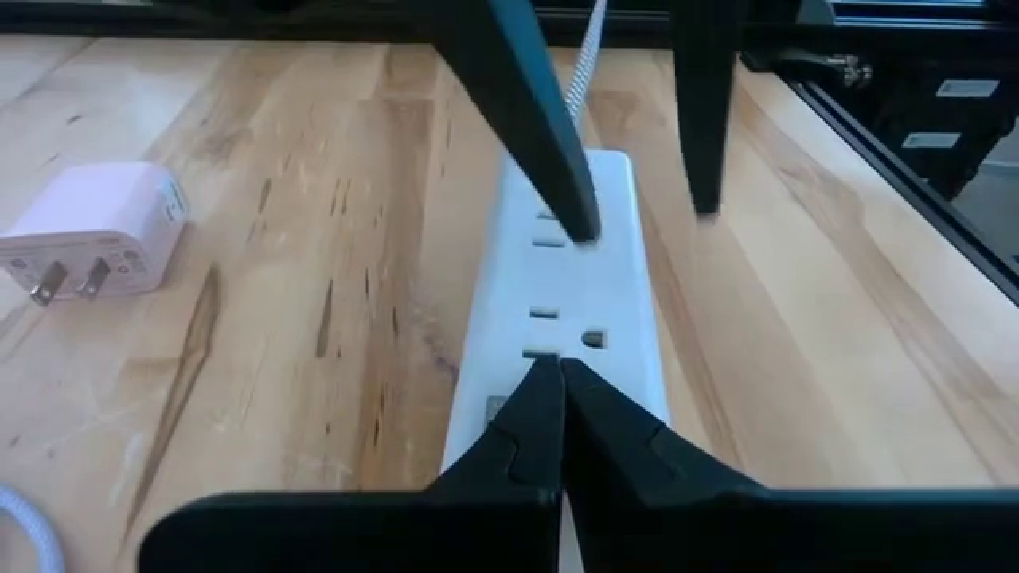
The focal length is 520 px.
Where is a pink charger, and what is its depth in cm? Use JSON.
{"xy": [96, 237], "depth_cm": 17.4}
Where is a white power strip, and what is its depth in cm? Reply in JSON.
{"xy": [561, 303], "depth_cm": 11.8}
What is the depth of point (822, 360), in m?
0.18
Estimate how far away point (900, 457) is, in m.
0.15
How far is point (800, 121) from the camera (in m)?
0.31
